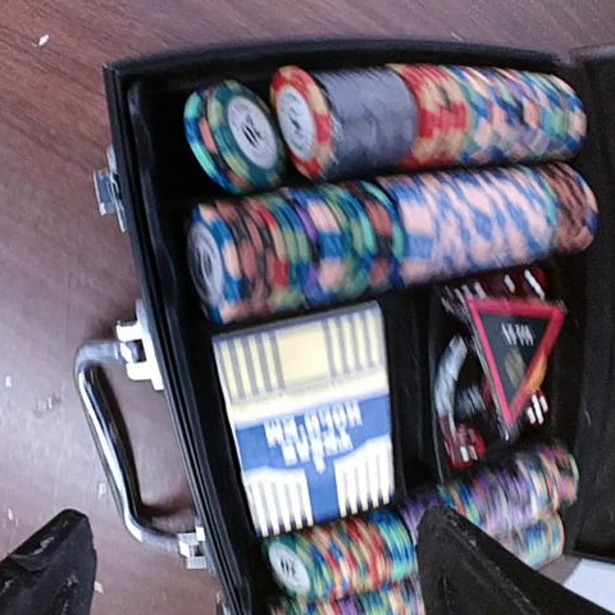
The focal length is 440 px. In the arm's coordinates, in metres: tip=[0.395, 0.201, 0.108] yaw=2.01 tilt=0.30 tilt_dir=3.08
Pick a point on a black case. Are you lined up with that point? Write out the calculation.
Black case: pixel (600, 374)
Spot straight below the gripper: (228, 420)
Offset right in the image ≈ 0.188 m
Offset up in the image ≈ 0.001 m
Image right, in the arm's axes = (cos(yaw), sin(yaw)) = (cos(2.01), sin(2.01)) = (-0.425, 0.905)
Image up, in the arm's axes = (-sin(yaw), cos(yaw)) = (-0.905, -0.425)
Move = offset right × image right + offset up × image up = 0.188 × (-0.425, 0.905) + 0.001 × (-0.905, -0.425) = (-0.081, 0.170) m
Goal = tip + move = (0.395, 0.201) + (-0.081, 0.170) = (0.314, 0.371) m
Distance to move = √((-0.081)² + 0.170²) = 0.188 m
Lined up (within 0.02 m)? 0.188 ≥ 0.02, so no
